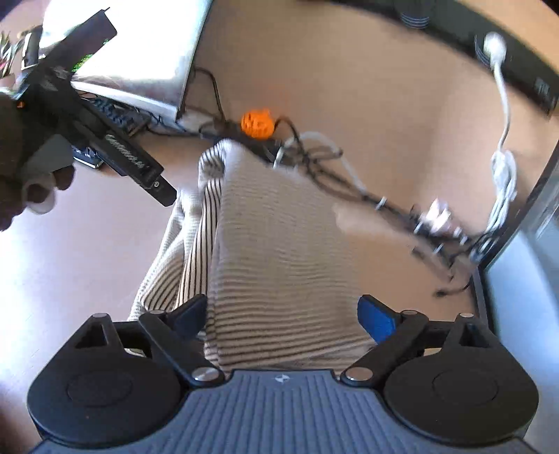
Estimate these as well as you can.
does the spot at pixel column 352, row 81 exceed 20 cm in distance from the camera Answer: Yep
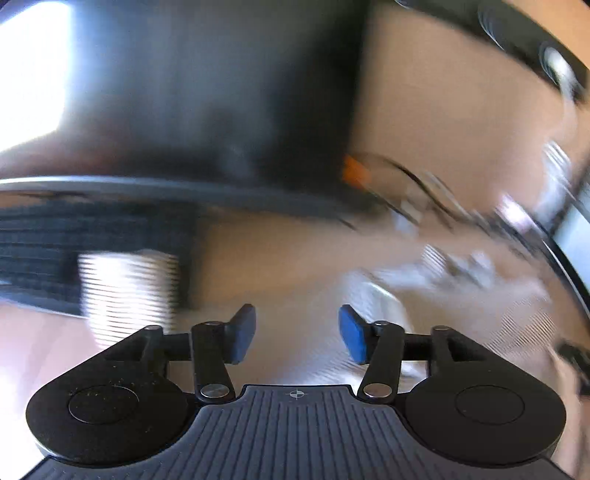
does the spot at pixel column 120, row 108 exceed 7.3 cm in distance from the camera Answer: Yep
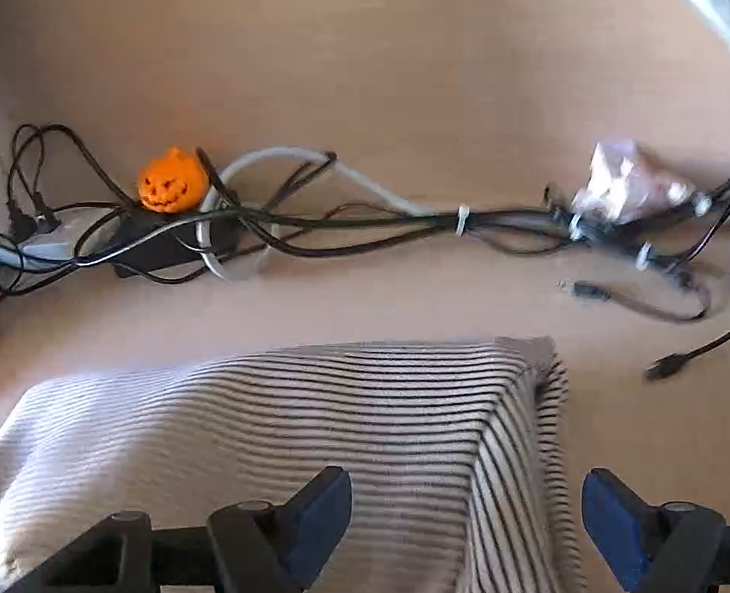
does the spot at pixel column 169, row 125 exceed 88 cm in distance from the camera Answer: Nope
